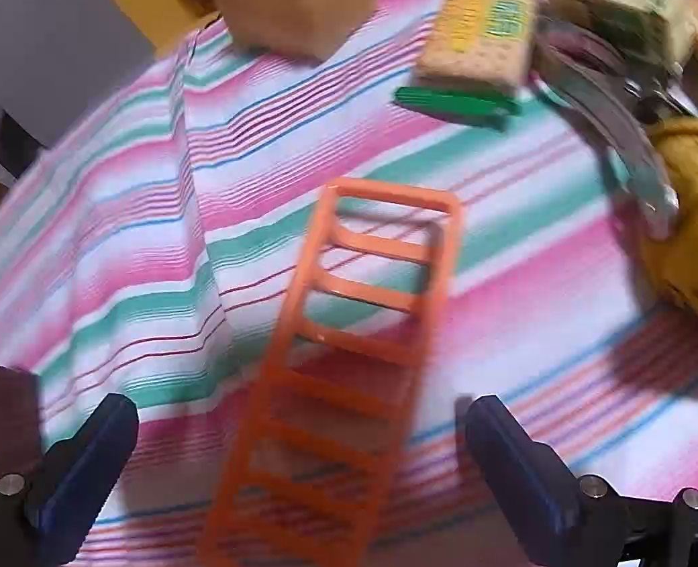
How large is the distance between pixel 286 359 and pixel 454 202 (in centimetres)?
8.2

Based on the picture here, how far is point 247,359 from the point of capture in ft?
0.499

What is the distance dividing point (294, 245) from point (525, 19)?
0.487ft

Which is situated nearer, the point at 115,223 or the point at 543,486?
the point at 543,486

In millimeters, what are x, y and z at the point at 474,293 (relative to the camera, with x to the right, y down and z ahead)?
(43, 4, 138)

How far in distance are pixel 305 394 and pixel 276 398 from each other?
0.036 ft

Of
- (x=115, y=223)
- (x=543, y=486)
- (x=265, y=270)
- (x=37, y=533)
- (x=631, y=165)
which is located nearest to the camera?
(x=37, y=533)

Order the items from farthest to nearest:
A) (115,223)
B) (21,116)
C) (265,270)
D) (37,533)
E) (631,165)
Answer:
1. (21,116)
2. (115,223)
3. (265,270)
4. (631,165)
5. (37,533)

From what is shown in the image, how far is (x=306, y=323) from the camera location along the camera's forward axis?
152 mm

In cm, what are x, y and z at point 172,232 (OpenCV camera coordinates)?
(-9.5, -2.7, 20.7)

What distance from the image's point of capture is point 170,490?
149 millimetres

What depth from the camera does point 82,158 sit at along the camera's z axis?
25.1 cm

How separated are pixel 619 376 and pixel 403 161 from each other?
0.384 ft

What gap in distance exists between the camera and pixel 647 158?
115 millimetres

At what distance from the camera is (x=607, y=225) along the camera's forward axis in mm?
130

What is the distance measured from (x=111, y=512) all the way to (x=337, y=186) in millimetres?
183

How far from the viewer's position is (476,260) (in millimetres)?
142

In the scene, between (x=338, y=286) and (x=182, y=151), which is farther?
(x=182, y=151)

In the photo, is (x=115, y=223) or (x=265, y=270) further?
(x=115, y=223)

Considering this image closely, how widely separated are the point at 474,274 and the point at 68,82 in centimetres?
90.8

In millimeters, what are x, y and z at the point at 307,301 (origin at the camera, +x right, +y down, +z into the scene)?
(-15, 7, 154)

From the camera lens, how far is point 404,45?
0.185 m

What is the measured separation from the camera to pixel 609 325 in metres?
0.119
